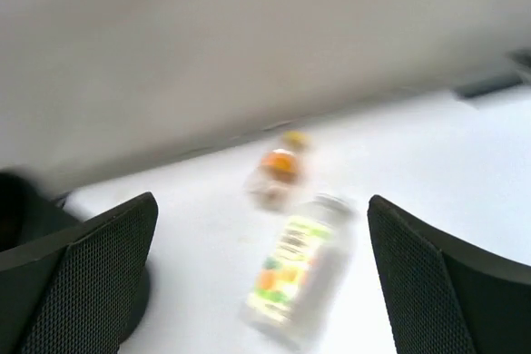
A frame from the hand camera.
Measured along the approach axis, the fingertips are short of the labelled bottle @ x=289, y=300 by 7.0cm.
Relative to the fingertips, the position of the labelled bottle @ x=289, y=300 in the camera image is lower.
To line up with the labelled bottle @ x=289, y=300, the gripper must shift right.
